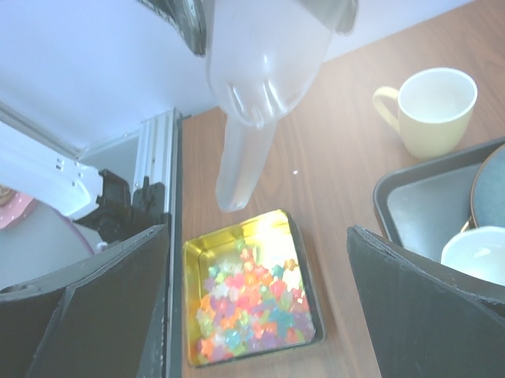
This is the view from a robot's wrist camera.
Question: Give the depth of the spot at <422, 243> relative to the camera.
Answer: approx. 38.3 cm

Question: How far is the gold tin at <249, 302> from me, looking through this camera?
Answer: approx. 42.4 cm

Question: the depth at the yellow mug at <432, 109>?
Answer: approx. 39.5 cm

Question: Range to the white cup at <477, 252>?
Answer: approx. 26.6 cm

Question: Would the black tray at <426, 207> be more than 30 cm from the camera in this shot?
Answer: yes

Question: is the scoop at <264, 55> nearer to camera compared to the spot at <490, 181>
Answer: yes

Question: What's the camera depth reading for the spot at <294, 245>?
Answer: approx. 39.6 cm

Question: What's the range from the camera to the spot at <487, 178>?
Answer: approx. 36.6 cm

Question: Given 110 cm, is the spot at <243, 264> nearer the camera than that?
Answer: yes

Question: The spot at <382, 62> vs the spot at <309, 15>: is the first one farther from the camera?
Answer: yes

